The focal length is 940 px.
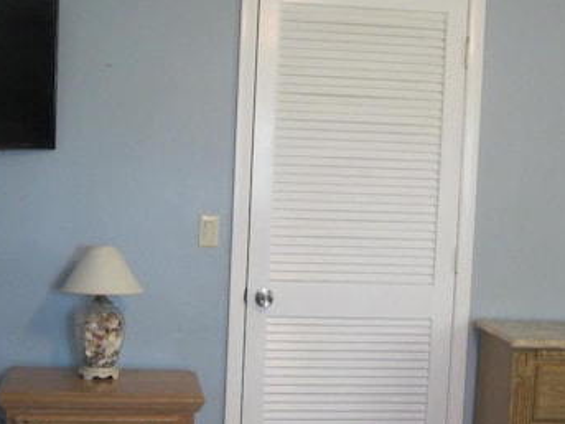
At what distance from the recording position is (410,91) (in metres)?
3.26

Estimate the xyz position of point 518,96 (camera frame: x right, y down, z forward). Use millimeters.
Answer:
(829, -405, 3314)

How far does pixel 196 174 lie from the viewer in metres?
3.18

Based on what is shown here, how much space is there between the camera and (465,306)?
3309 mm

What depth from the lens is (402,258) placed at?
3.28 m

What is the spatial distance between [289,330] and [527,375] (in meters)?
0.81

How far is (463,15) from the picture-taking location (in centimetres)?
327

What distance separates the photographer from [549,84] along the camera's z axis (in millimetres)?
3328

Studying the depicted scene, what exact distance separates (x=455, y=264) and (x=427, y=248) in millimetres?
117

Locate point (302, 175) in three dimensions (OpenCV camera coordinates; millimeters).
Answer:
(68, -123, 3219)

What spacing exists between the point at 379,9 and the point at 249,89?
1.73 feet

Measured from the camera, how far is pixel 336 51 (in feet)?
10.6

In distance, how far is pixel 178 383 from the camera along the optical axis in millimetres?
2987

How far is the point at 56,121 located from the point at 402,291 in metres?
1.31

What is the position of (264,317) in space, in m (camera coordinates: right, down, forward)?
(-0.06, 0.36, 3.22)

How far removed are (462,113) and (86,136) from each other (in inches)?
50.7

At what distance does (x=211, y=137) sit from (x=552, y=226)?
1.25 meters

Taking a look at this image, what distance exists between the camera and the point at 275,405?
3237 mm
